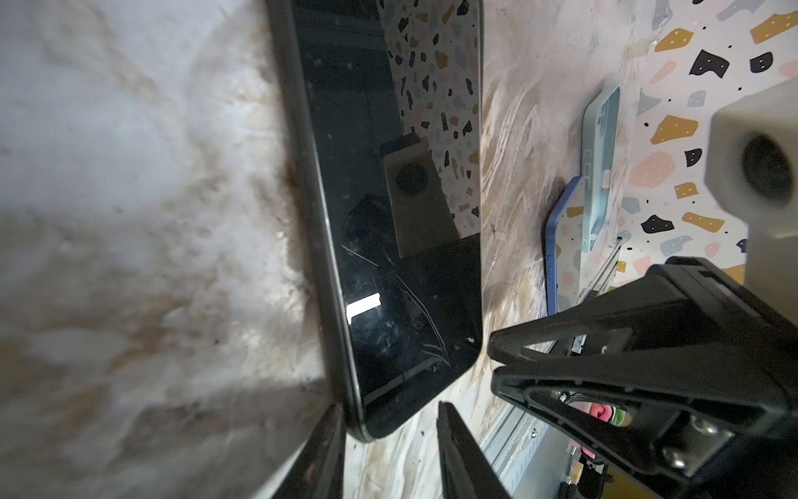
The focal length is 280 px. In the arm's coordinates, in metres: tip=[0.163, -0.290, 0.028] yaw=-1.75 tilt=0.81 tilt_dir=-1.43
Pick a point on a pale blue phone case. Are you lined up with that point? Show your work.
Pale blue phone case: at (599, 169)
Spot straight below the gripper: (372, 409)
Gap right in the picture ≈ 0.302 m
Gap up in the picture ≈ 0.090 m
Picture right, in the arm's axes = (cos(yaw), sin(yaw)) = (cos(-1.75), sin(-1.75)) = (-0.178, -0.984)
Picture up, in the arm's axes = (-sin(yaw), cos(yaw)) = (0.984, -0.178)
Move = gap right * picture right + gap up * picture up = 0.302 * (-0.178, -0.984) + 0.090 * (0.984, -0.178) = (0.035, -0.313) m
Target = tip + move = (0.163, -0.290) + (0.035, -0.313) = (0.198, -0.603) m
Length of the move = sqrt(0.035^2 + (-0.313)^2) = 0.315 m
Lined up (within 0.02 m)? 0.315 >= 0.02, so no
